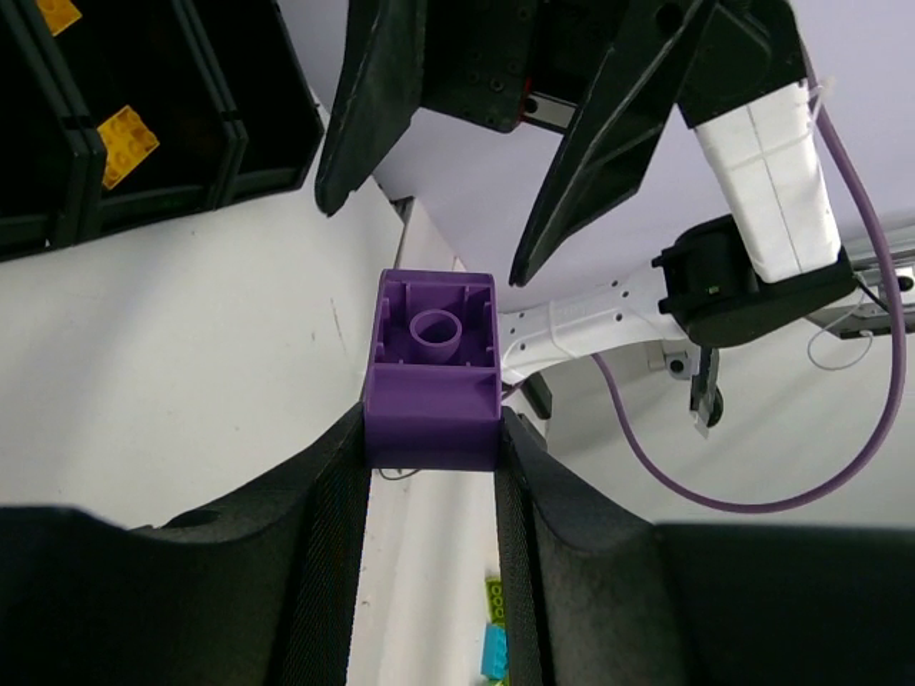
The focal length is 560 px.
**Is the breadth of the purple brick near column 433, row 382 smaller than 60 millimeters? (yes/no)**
yes

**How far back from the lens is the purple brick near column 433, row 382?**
128 millimeters

